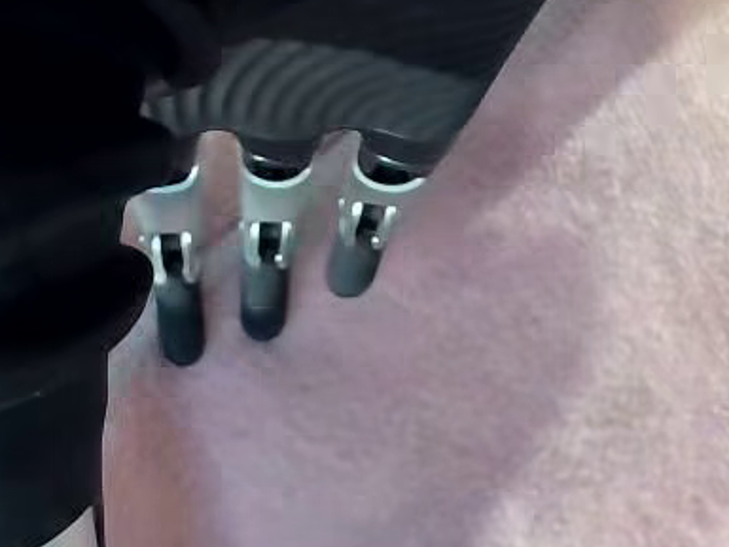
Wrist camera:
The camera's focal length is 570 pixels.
<question>Please tell me the depth of pixel [349, 258] as seen from the camera. In centimetres, please. Number only.</question>
<answer>18.8</answer>
<question>How far do you reckon pixel [50, 205] is from pixel [487, 21] (centimetres)? Number only.</question>
<answer>6.2</answer>
<question>In this picture, how far from the camera is pixel [252, 63] (centimetres)? Number only.</question>
<answer>7.9</answer>
<question>distance from camera to pixel [487, 21] (centimetres)? Number only.</question>
<answer>8.5</answer>
